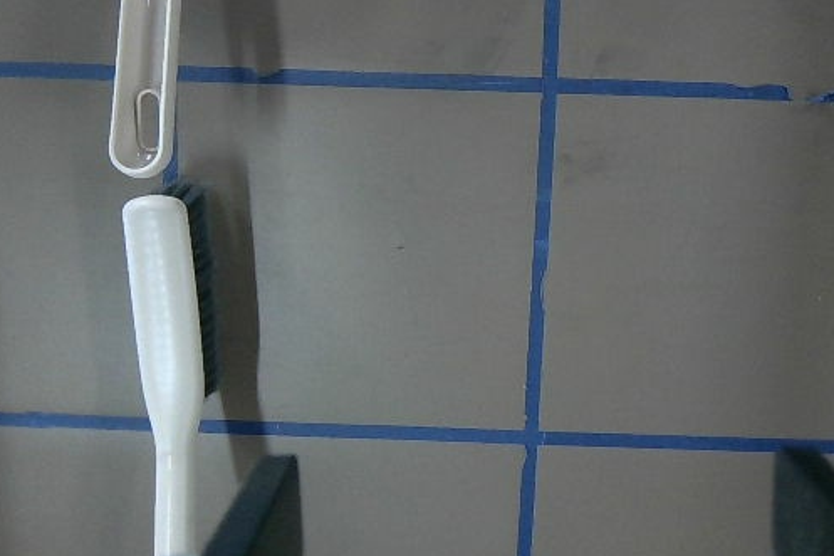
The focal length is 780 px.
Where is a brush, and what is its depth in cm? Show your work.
Position in the image: (166, 244)
Opposite edges: (162, 193), (193, 516)
Size in the image = sqrt((193 - 162)**2 + (516 - 193)**2) = 324 px
Actual size ~ 19.8 cm
Distance = focal length * actual size / size in the image = 780 * 19.8 / 324 = 47.7 cm
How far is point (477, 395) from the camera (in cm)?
52.5
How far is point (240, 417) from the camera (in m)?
0.529
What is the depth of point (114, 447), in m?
0.532
